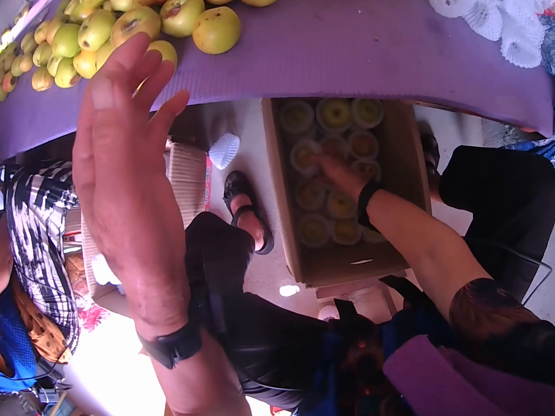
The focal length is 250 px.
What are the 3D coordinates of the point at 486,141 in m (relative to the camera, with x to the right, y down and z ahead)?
(0.708, -0.237, 0.614)

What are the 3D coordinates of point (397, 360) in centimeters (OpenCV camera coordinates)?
(9.2, 12.4, 15.6)

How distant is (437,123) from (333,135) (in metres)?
0.390

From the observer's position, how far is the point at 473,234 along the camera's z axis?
0.312 m

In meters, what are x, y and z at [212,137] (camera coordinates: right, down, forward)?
(-0.200, -0.209, 0.713)

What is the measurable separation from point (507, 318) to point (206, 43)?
16.14 inches

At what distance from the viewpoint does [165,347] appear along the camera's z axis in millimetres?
145

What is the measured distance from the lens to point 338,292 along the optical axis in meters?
0.678

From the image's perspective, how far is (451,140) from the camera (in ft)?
2.113

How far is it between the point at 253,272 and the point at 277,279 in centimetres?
7.2

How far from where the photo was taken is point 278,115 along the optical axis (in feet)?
1.872

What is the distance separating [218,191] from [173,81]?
45.5 cm

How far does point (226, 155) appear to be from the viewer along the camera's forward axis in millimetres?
673

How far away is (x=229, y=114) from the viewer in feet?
2.324

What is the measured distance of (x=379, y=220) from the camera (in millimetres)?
372

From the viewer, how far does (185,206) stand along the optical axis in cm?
49.9
